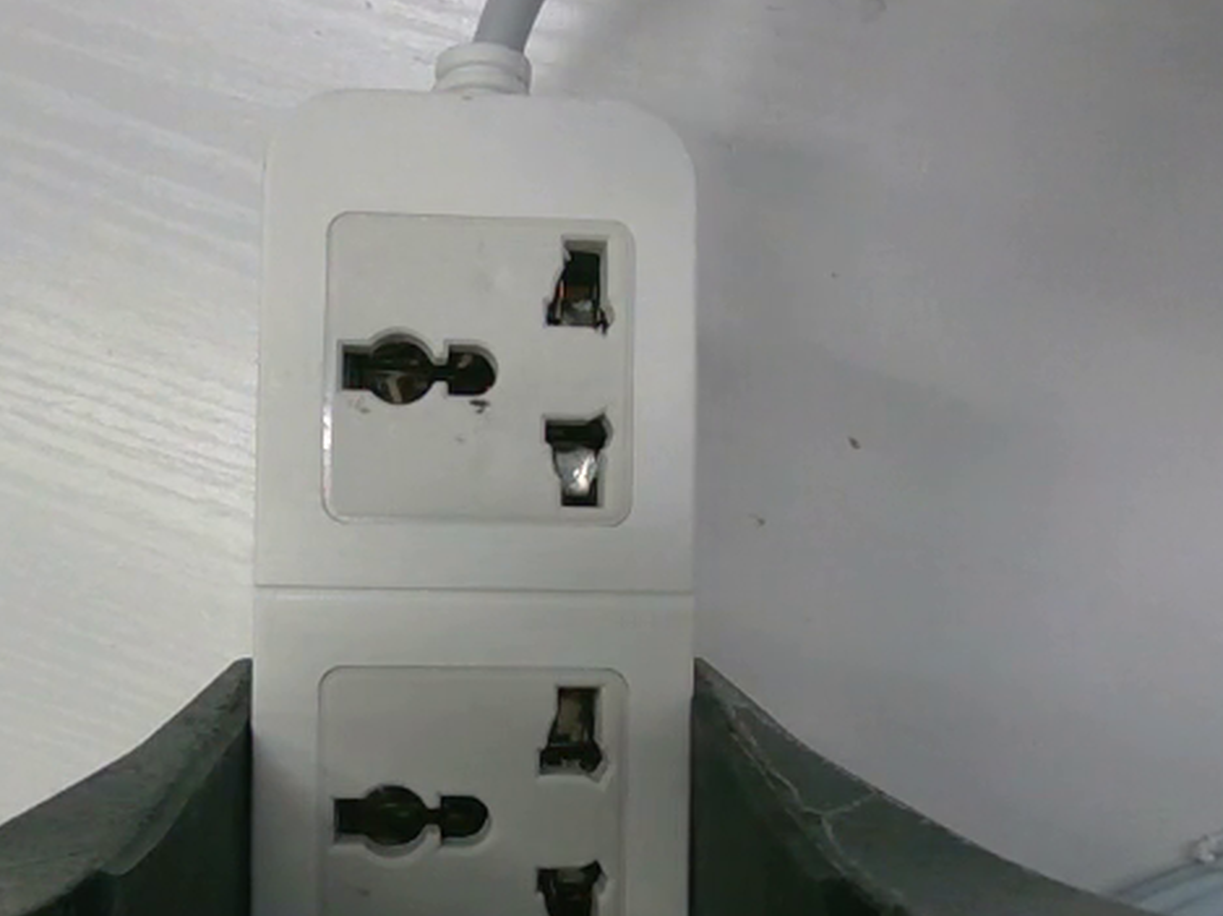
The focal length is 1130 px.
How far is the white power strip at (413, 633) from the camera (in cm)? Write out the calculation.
Real size ≈ 4.7 cm
Opposite edges: (257, 632), (693, 637)
Size in the image = √((693 − 257)² + (637 − 632)²) = 436 px
Distance from the camera = focal length × real size ÷ size in the image = 1130 × 4.7 ÷ 436 = 12.2 cm
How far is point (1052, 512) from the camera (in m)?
0.192
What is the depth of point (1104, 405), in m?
0.188
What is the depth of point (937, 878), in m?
0.078
